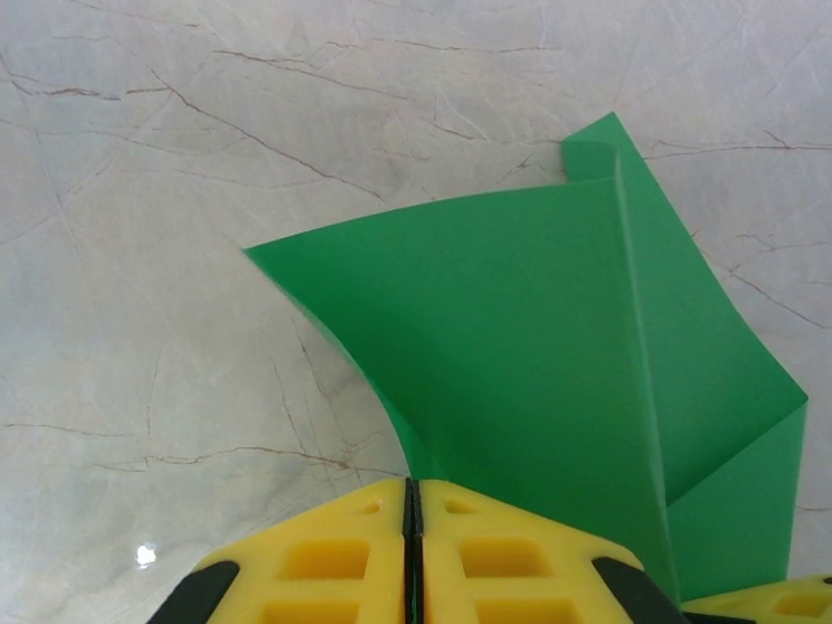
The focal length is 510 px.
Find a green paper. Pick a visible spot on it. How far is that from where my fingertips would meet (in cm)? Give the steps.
Where the fingertips would meet: at (412, 506), depth ~ 9.3 cm
Green paper: at (559, 358), depth ~ 13.0 cm
Ahead = object depth - fingertip depth = 13.0 - 9.3 = 3.7 cm
Right of the fingertips ~ 3.8 cm
Down from the fingertips ~ -2.4 cm
Total distance = sqrt(ahead**2 + right**2 + down**2) = sqrt(3.7**2 + 3.8**2 + (-2.4)**2) = 5.8 cm
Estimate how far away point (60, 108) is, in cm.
12.4
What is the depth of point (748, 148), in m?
0.141
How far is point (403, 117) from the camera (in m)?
0.132
